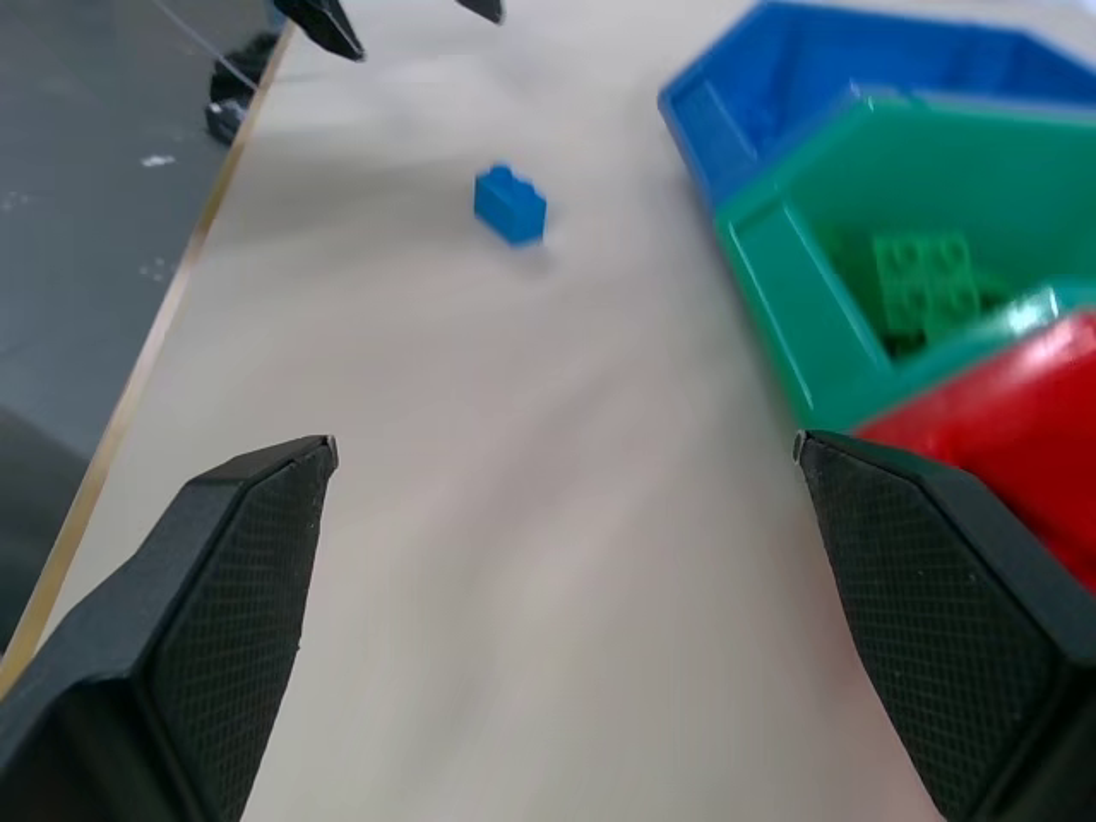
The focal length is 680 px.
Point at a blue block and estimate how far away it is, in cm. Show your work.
Position in the image: (511, 206)
Edge pixels: (476, 177), (542, 232)
Apparent size = √((542 - 476)² + (232 - 177)²) = 86 px
Real size ≈ 3.4 cm
Depth = focal length · real size / apparent size = 680 · 3.4 / 86 = 26.9 cm
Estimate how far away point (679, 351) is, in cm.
24.1
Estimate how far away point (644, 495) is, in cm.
19.5
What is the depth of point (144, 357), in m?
0.21
